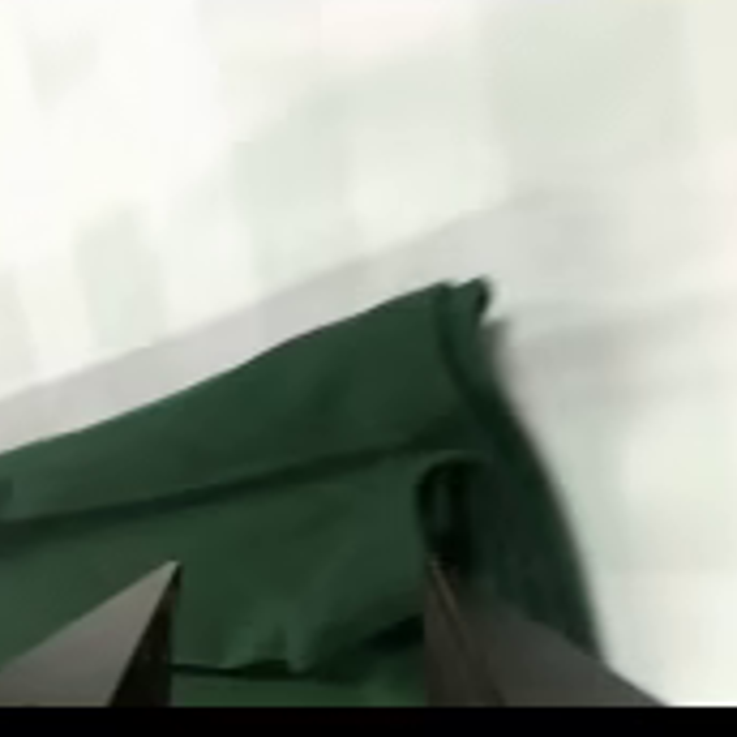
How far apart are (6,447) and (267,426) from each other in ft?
0.509

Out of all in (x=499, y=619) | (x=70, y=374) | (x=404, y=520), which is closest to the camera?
(x=499, y=619)

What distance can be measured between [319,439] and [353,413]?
0.044ft

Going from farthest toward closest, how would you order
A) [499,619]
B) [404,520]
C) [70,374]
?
[70,374] → [404,520] → [499,619]

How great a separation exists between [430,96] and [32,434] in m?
0.208

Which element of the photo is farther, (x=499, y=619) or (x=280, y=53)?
(x=280, y=53)

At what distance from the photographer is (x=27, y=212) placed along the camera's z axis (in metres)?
0.324

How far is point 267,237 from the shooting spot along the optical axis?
0.258 meters

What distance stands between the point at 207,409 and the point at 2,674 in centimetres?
14.0

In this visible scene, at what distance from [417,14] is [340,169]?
0.131ft

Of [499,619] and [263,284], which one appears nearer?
[499,619]

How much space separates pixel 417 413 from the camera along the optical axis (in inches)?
9.19

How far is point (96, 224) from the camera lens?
0.991ft

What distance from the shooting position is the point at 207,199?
0.269 m

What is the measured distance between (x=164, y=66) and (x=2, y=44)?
78 millimetres

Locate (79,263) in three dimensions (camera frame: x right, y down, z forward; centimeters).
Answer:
(-9.3, -3.4, 31.2)

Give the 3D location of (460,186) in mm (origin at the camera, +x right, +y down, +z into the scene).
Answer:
(20, -40, 220)

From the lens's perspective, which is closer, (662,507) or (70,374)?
(662,507)

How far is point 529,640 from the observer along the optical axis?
0.157 metres

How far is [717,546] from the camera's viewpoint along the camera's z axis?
20.1 centimetres

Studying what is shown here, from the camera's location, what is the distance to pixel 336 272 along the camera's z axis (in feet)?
0.809

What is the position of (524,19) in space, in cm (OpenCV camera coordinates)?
(3.1, -7.0, 20.2)

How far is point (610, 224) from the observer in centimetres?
20.1
